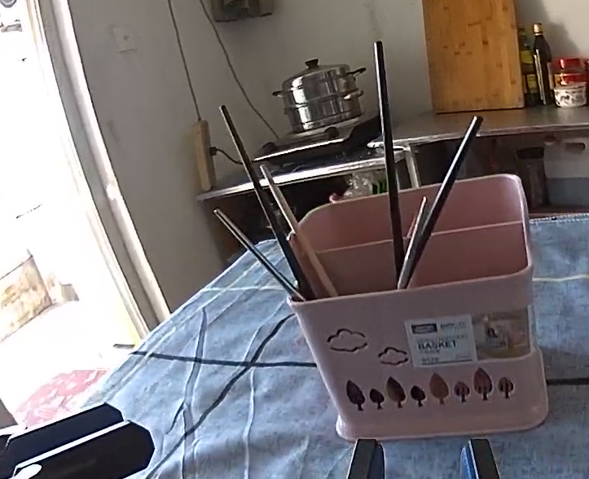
From the camera's viewpoint, the closer of the spot at pixel (560, 74) and the spot at pixel (284, 377) is the spot at pixel (284, 377).
Depth comparison of the spot at pixel (344, 459) and the spot at pixel (505, 55): the farther is the spot at pixel (505, 55).
In camera coordinates, the spot at pixel (50, 42) has a depth of 132.2 centimetres.
As far as I can tell, the spot at pixel (424, 418) is 29.9 centimetres from the camera.
Between the spot at pixel (344, 459) and the spot at pixel (451, 270), the distance is 14.2 centimetres.
From where the picture was taken, the spot at pixel (451, 270) is about 30.0 centimetres away.
